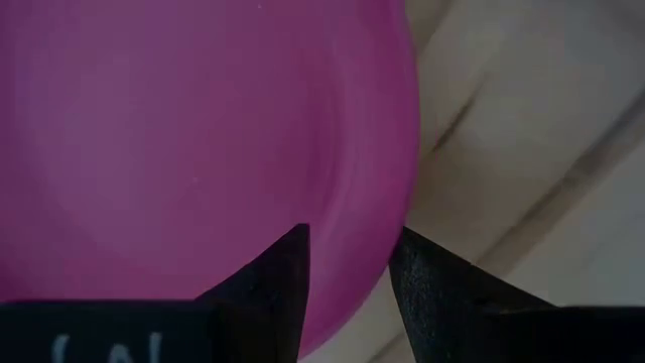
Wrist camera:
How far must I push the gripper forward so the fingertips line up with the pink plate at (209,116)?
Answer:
Looks like 19 mm.
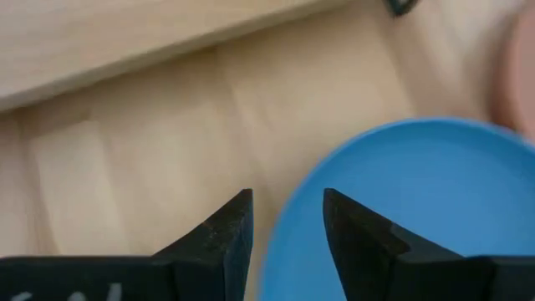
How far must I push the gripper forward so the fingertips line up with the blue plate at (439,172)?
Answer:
Looks like 70 mm.
